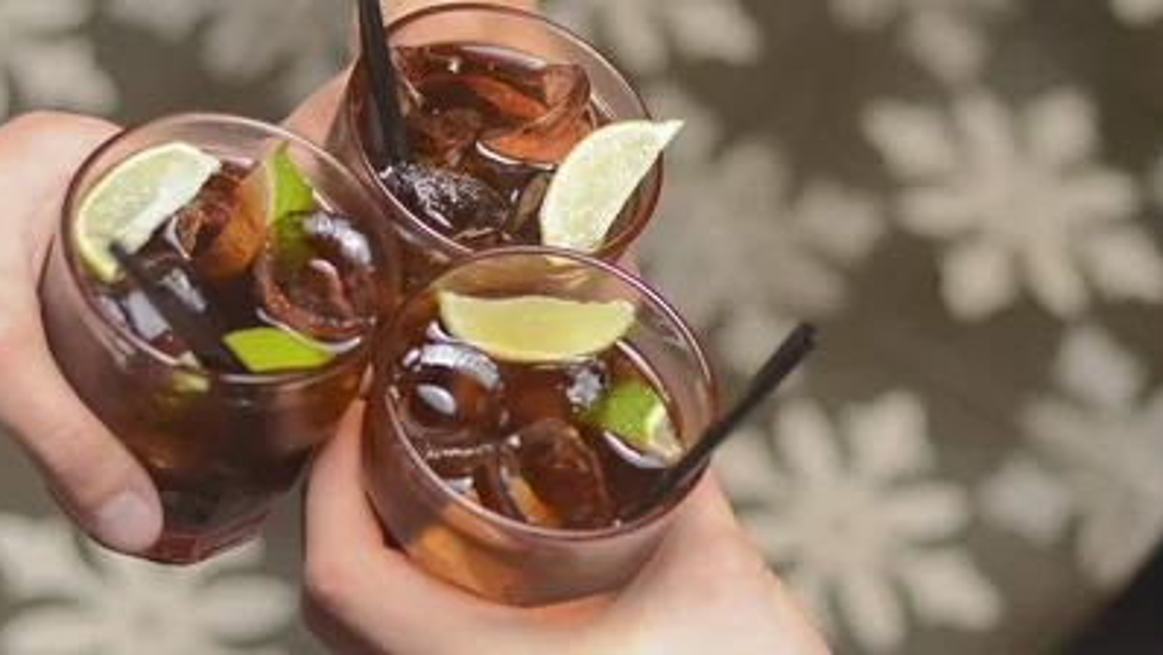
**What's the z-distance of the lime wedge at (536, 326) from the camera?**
647 millimeters

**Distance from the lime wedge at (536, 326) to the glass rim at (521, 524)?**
52 millimeters

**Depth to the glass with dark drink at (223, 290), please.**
647 millimeters

